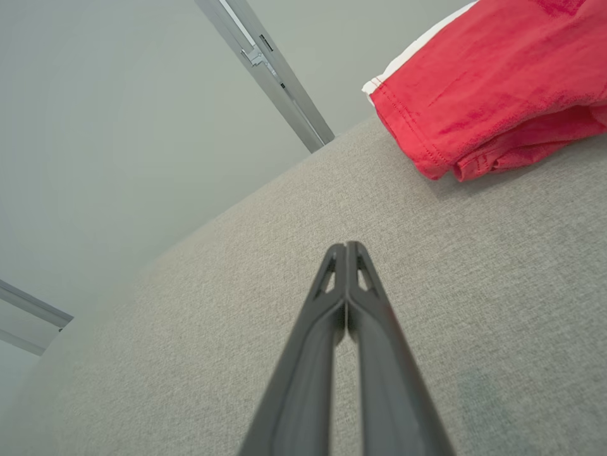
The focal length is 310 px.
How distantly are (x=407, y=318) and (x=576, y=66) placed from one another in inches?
6.54

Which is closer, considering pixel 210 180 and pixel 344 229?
pixel 344 229

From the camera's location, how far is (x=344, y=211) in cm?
27.9

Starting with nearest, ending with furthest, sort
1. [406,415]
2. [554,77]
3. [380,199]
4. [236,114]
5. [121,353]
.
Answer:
1. [406,415]
2. [554,77]
3. [380,199]
4. [121,353]
5. [236,114]

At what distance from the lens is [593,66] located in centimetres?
14.3

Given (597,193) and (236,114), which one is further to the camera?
(236,114)

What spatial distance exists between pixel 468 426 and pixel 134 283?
0.515m

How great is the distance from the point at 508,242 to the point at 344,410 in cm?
13.3

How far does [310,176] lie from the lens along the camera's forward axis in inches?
14.83

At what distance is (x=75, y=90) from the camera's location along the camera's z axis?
2.218 ft

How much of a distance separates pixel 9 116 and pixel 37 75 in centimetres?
12.8

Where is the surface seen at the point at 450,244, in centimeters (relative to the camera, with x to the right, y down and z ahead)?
(9.4, 1.1, 19.0)

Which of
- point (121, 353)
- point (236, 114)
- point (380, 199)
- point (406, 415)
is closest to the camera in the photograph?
point (406, 415)

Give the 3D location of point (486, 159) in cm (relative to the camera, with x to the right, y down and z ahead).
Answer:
(11.6, -4.3, 18.6)

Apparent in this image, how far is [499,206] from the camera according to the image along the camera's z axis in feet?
0.611

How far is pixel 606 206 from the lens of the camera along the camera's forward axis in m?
0.147

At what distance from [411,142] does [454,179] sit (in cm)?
4.4

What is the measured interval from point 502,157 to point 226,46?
0.623 metres

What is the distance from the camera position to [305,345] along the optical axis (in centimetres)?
6.7

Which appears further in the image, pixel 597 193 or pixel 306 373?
pixel 597 193

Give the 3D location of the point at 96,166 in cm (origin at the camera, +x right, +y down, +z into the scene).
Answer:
(-49.2, -14.5, 78.5)

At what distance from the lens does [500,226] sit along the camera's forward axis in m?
0.178

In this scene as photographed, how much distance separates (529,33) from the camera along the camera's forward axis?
18.7 cm
